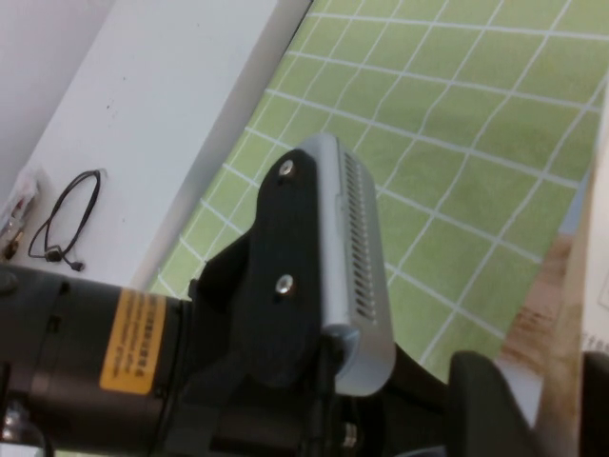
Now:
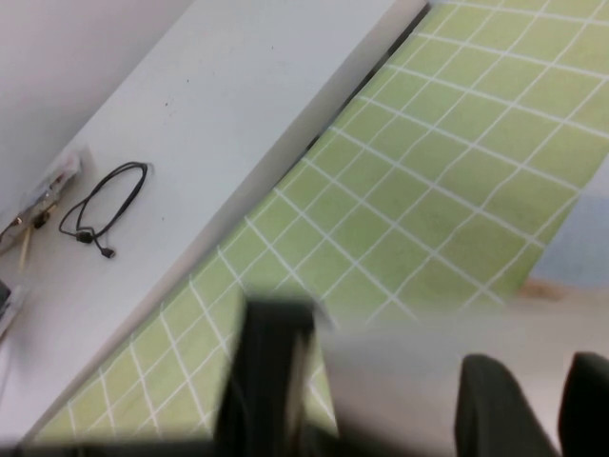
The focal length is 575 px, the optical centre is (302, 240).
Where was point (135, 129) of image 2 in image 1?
[83, 139]
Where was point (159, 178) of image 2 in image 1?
[112, 182]
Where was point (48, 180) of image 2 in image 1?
[8, 209]
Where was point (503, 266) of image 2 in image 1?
[449, 185]
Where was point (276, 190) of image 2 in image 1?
[225, 165]
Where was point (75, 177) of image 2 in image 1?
[34, 200]
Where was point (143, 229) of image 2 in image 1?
[107, 235]
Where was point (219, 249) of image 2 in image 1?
[181, 237]
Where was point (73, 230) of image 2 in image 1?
[42, 252]
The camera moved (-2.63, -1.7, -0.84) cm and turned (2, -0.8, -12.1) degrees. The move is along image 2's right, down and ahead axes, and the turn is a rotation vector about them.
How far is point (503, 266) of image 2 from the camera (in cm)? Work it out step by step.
In image 1: (449, 185)
Lens distortion: small
With the camera's turn undone = (449, 185) rotated by (-2, 0.8, 12.1) degrees = (463, 238)
Shift in x = 463 - 503 = -40 px
Pixels from centre = 463 - 302 = 161 px
Depth = (focal length * move right - pixels from centre * move ahead) / shift = (575 * (-2.63) - 161 * (-0.84)) / (-40) = (-1512.25 - (-135.24)) / (-40) = -1377.01 / (-40) = 34.4 cm
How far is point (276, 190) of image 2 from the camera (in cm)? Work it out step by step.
In image 1: (225, 165)
Lens distortion: small
With the camera's turn undone = (225, 165) rotated by (-2, 0.8, 12.1) degrees = (249, 172)
Shift in x = 249 - 276 = -27 px
Pixels from centre = 249 - 302 = -53 px
Depth = (focal length * move right - pixels from centre * move ahead) / shift = (575 * (-2.63) - (-53) * (-0.84)) / (-27) = (-1512.25 - 44.52) / (-27) = -1556.77 / (-27) = 57.7 cm
